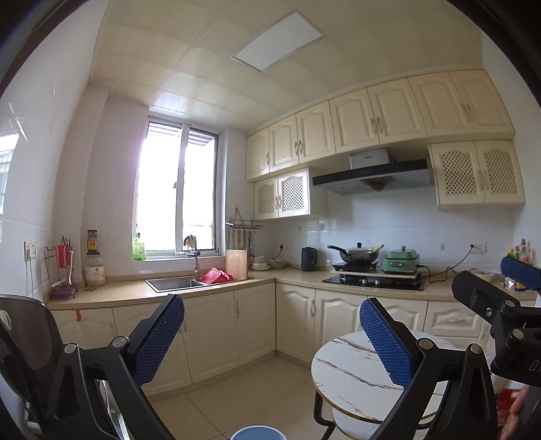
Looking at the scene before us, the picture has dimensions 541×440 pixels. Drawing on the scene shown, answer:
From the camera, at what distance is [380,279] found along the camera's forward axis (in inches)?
53.79

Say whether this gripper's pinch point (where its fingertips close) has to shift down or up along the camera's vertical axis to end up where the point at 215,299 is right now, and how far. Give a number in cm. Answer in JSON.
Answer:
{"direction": "down", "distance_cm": 42.8}

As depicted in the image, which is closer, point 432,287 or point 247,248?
point 432,287

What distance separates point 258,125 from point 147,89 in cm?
134.6

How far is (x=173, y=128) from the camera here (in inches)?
80.39

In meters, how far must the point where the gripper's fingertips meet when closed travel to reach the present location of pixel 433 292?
1.354

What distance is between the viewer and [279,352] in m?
1.828

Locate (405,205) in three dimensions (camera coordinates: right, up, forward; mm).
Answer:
(1170, 245, 1604)

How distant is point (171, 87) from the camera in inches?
59.80

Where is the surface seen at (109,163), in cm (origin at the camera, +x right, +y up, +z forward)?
(-137.5, 60.2, 143.3)

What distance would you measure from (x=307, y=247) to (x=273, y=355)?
1.119m

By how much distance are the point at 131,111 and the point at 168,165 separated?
28.33 inches

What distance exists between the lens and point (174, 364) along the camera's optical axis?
3.960 feet

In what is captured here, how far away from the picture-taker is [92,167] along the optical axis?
1.319 meters

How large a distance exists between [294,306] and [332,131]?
151.6 centimetres

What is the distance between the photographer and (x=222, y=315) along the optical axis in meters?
1.521

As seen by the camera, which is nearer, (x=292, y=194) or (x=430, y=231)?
(x=430, y=231)

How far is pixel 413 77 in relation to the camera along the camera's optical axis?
1070 mm

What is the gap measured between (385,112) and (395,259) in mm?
1090

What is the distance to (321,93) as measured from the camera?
1.694 m

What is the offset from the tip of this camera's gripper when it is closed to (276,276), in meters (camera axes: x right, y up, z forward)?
(0.067, -0.339, 1.808)

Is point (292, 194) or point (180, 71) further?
point (292, 194)

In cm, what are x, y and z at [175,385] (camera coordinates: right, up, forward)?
(-65.5, -105.2, 115.1)

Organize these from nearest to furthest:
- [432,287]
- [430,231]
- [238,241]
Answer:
[432,287], [430,231], [238,241]

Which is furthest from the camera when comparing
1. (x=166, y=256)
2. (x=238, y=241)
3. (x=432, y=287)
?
(x=238, y=241)

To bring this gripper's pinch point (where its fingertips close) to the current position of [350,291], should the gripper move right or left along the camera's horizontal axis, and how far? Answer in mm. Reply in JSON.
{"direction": "right", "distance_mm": 562}

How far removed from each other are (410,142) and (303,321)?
1617 millimetres
